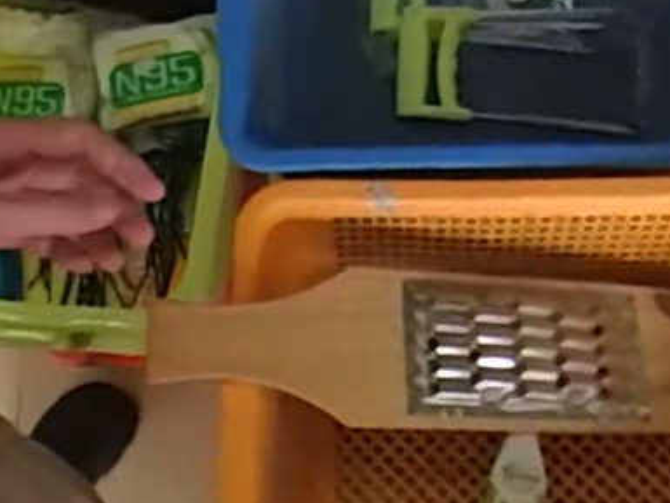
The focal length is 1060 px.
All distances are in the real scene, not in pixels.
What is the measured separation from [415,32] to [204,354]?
0.318m

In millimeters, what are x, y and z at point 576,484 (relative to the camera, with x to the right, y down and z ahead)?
(163, 157, 728)

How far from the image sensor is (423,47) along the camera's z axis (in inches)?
31.35

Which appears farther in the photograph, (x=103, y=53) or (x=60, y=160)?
(x=103, y=53)

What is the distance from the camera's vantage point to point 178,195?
1181mm

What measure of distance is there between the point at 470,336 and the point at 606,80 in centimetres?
27.6

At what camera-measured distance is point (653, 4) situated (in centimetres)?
79.9

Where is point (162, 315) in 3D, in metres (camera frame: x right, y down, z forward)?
(-0.098, 0.036, 0.607)

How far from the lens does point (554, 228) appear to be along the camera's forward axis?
68.3 cm

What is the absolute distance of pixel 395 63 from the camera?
2.675 ft

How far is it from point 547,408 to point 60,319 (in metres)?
0.474

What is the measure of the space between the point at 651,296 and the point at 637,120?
6.23 inches

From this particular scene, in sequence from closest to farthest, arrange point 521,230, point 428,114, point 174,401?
point 521,230 < point 428,114 < point 174,401

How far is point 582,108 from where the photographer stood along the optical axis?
2.670ft

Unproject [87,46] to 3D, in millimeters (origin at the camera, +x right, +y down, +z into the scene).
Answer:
(-275, -229, 1174)

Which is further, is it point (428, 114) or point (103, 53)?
point (103, 53)

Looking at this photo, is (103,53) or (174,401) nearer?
(103,53)

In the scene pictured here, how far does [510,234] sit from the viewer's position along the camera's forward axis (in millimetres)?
687

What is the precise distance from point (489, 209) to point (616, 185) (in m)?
0.080

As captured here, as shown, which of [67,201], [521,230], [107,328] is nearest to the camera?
[67,201]

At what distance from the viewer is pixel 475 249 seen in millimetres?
706

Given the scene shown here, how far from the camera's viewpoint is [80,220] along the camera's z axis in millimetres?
484

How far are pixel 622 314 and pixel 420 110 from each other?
8.70 inches
